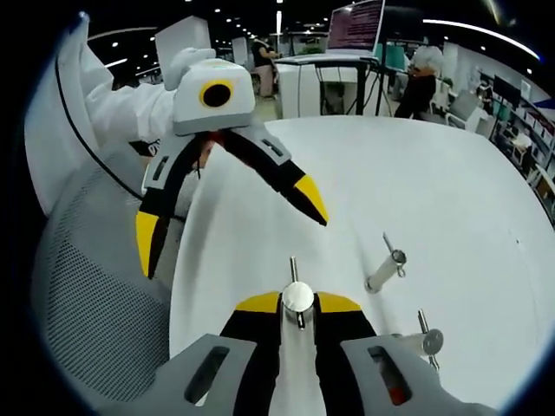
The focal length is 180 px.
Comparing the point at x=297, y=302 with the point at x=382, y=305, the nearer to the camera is the point at x=297, y=302.
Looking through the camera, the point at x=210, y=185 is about 280 millimeters away.
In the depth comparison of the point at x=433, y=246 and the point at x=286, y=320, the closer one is the point at x=286, y=320.
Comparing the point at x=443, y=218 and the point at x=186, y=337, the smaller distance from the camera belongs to the point at x=186, y=337.
